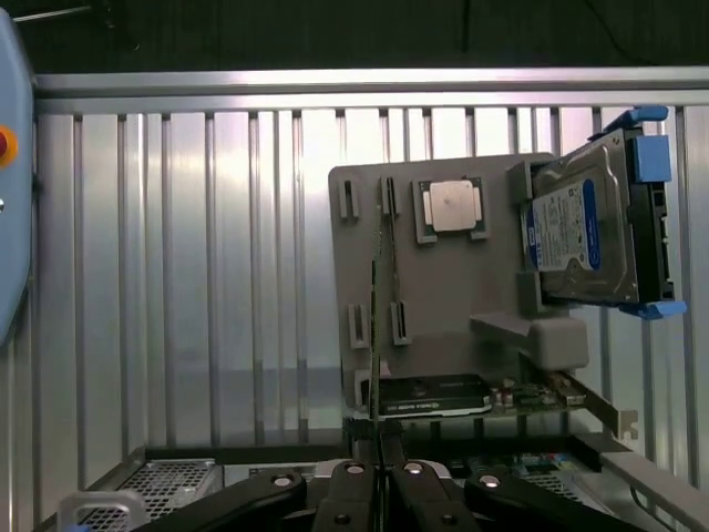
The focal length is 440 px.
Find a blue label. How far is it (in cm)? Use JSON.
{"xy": [589, 194], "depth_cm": 28.0}
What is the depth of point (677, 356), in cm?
40.3
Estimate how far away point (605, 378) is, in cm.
40.0
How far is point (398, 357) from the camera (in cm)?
38.4
